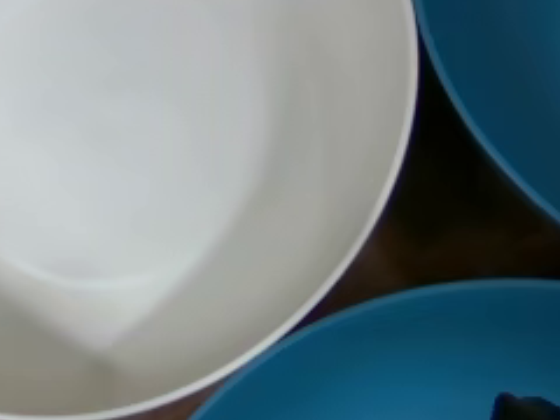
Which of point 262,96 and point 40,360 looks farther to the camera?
point 262,96

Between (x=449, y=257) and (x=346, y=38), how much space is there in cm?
7.3

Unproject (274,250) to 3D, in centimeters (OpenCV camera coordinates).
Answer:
(-0.3, 1.2, 23.7)

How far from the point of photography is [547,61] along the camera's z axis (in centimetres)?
25.5

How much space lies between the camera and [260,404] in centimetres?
20.0

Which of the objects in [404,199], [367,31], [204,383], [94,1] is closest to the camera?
[204,383]

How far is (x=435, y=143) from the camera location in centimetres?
25.2

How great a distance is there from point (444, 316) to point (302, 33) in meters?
0.107

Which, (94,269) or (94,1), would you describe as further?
(94,1)

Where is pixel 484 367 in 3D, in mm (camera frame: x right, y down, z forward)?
(53, 42, 220)

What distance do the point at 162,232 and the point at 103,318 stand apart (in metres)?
0.034

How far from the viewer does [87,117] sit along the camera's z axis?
0.264m

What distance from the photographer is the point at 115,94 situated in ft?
0.868

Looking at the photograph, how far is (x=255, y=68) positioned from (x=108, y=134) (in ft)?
0.184

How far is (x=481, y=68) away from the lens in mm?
235

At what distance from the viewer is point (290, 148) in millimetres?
250

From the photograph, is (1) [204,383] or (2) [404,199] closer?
(1) [204,383]

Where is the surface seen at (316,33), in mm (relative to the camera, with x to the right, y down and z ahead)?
(11, -58, 249)

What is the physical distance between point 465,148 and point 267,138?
62 millimetres

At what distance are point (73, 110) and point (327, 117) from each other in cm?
9.2

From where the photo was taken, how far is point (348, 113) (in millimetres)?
232

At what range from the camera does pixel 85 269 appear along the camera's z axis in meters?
0.249

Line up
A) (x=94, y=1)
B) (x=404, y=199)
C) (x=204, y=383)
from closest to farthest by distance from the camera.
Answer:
(x=204, y=383), (x=404, y=199), (x=94, y=1)
